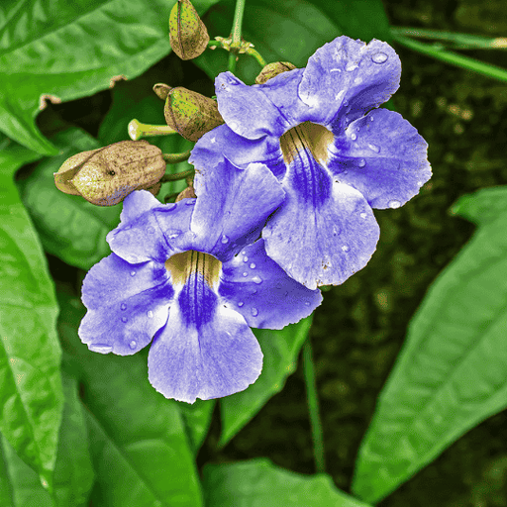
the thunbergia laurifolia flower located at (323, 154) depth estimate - 228 millimetres
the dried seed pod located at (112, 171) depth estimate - 222 millimetres
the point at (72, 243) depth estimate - 299 millimetres
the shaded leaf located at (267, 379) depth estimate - 301 millimetres
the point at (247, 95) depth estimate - 207 millimetres
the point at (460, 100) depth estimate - 348 millimetres
